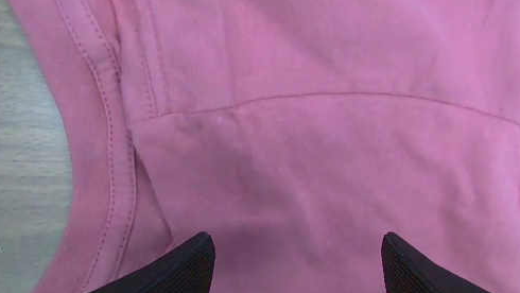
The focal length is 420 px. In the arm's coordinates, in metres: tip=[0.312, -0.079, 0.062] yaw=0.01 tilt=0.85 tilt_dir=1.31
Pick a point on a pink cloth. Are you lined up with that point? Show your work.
Pink cloth: pixel (296, 95)
Going straight down, the gripper lands at: (271, 218)
Offset right in the image ≈ 0.012 m
Offset up in the image ≈ 0.057 m
Image right, in the arm's axes = (cos(yaw), sin(yaw)) = (cos(0.01), sin(0.01)) = (1.000, 0.010)
Image up, in the arm's axes = (-sin(yaw), cos(yaw)) = (-0.010, 1.000)
Move = offset right × image right + offset up × image up = 0.012 × (1.000, 0.010) + 0.057 × (-0.010, 1.000) = (0.011, 0.057) m
Target = tip + move = (0.312, -0.079) + (0.011, 0.057) = (0.323, -0.022) m
Distance to move = √(0.011² + 0.057²) = 0.058 m
Lined up (within 0.02 m)? 0.058 ≥ 0.02, so no
